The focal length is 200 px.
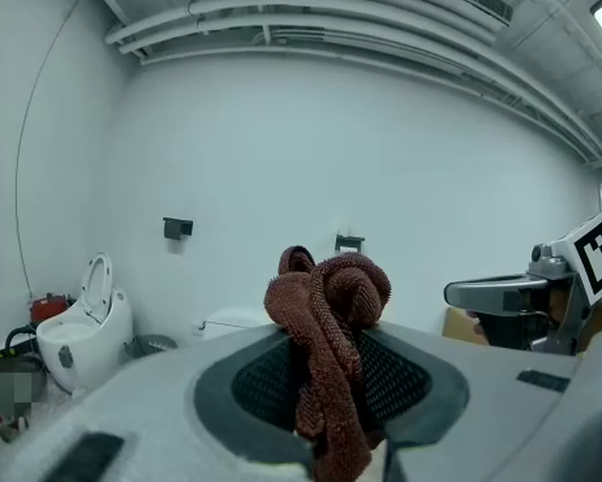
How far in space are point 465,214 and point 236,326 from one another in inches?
66.65

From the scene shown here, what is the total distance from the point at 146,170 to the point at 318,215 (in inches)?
54.82

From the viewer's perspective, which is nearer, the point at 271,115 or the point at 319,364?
the point at 319,364

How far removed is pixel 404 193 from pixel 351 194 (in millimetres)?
379

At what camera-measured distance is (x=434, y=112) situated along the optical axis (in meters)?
1.14

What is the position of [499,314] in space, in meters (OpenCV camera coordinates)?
(0.193, 0.079, 0.133)

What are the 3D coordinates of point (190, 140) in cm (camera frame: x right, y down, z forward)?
(-83.6, -72.9, 127.4)

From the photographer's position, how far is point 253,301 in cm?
129.4

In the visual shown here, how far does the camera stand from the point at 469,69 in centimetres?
91.1

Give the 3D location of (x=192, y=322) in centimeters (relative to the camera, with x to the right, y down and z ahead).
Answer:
(-79.7, 59.7, 132.4)

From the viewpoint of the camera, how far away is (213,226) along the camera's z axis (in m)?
1.29

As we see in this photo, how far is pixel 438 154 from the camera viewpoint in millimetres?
1158

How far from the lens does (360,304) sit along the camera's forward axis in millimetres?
90

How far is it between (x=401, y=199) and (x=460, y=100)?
1158mm

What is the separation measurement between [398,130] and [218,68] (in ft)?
5.07

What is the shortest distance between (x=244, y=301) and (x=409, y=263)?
1147 millimetres

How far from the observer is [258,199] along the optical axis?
4.133 feet

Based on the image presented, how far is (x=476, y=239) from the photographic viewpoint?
1.17 m

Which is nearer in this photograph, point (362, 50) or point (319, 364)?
point (319, 364)

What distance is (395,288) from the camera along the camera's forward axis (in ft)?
4.03
